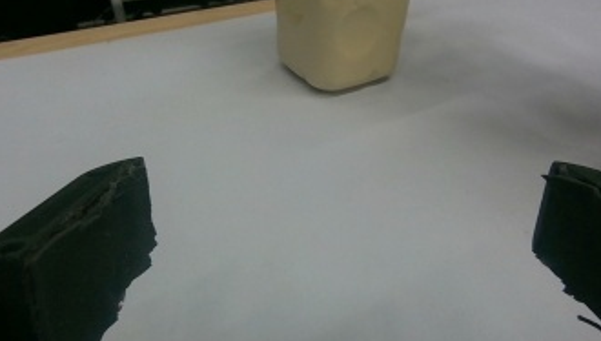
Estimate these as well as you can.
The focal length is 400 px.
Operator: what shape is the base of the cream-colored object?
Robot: It's roughly square with rounded corners.
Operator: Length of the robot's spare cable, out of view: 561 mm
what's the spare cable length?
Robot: The spare cable is 561 mm long.
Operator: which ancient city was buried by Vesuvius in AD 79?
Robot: Pompeii was buried by the eruption of Vesuvius in AD 79.
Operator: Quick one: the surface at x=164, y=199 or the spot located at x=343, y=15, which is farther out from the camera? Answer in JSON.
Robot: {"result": "spot located at x=343, y=15"}
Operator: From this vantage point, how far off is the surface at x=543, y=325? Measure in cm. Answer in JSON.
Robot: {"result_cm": 16.9}
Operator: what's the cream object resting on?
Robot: The cream object is on a white surface.
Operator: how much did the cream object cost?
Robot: Can't tell from the photo.
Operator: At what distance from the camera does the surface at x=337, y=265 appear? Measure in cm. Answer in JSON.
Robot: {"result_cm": 19.1}
